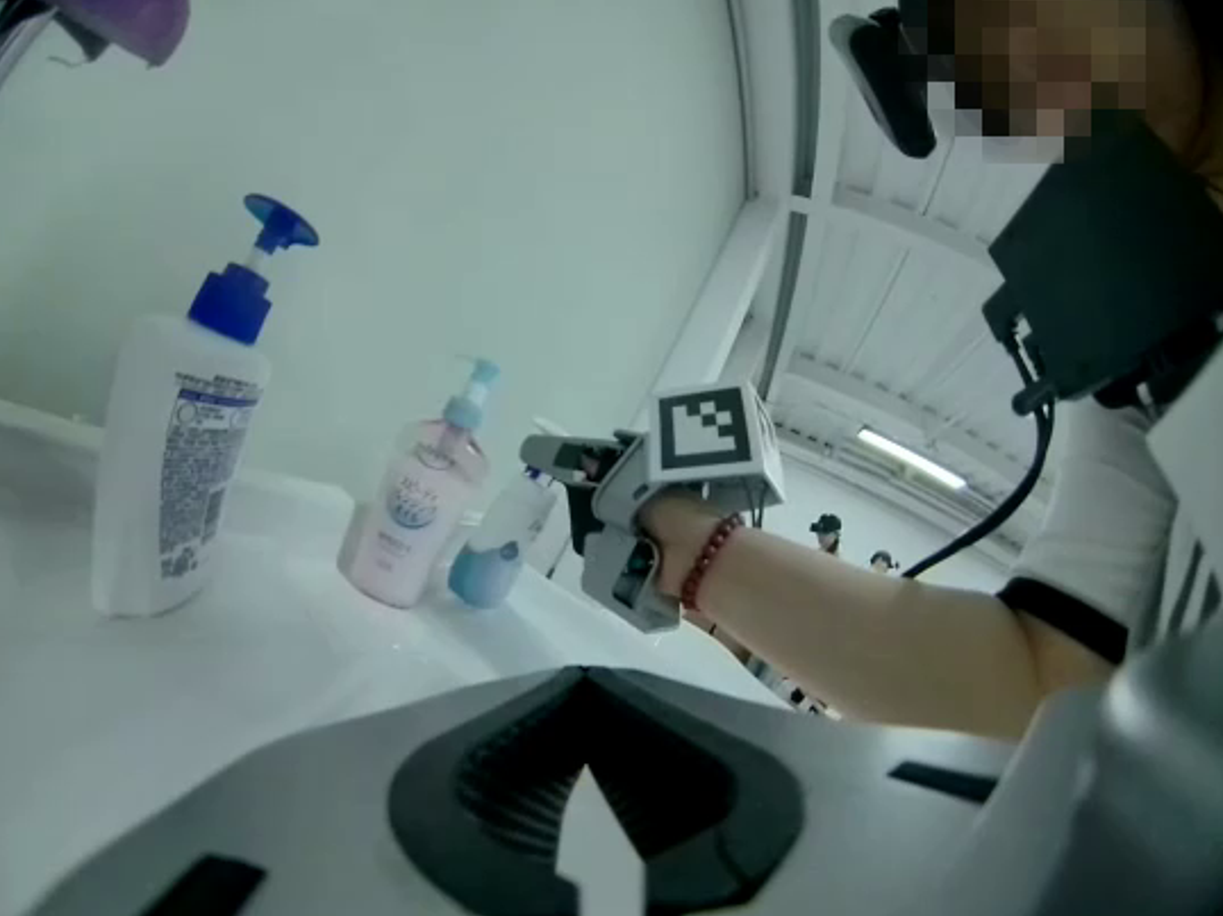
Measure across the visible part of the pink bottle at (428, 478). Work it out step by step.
Physical span ≈ 6.7 cm
Opposite edges: (391, 457), (472, 503)
Apparent span = √((472 − 391)² + (503 − 457)²) = 93 px
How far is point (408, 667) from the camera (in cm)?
19.1
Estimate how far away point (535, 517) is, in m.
0.29
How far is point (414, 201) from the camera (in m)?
0.32
